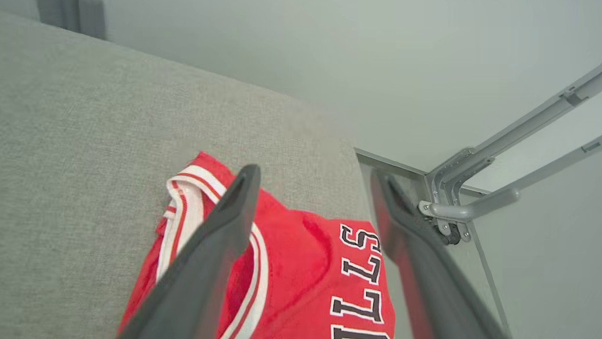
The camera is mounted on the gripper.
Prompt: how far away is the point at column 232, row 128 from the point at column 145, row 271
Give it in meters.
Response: Around 0.156 m.

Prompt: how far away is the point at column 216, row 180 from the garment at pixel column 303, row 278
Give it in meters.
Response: Around 0.101 m.

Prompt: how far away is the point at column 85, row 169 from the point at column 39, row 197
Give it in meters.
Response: Around 0.032 m.

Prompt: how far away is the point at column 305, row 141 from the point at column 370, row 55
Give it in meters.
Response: Around 0.366 m.

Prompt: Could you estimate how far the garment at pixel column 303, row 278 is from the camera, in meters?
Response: I'd say 0.227 m.

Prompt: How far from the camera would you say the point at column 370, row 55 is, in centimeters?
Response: That's 60.4 cm.

